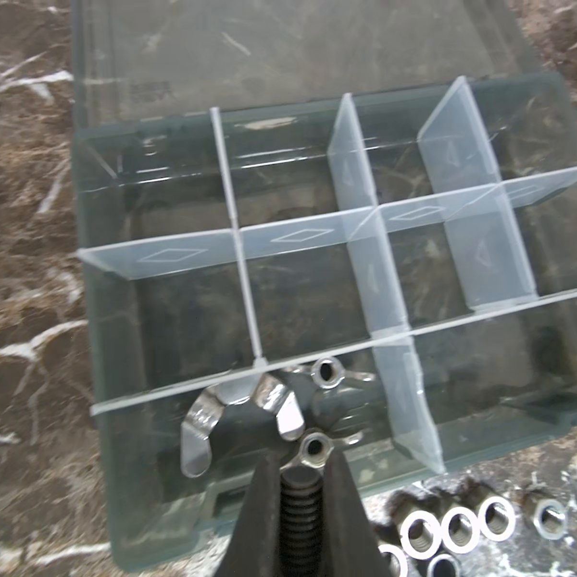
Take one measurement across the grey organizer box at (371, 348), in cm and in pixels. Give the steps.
Actual span: about 19.5 cm
Edge pixels: (332, 101), (394, 486)
Apparent span = sqrt((394 - 332)^2 + (486 - 101)^2) = 390 px
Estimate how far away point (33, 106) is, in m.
0.217
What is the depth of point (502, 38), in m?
0.270
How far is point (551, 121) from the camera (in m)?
0.214
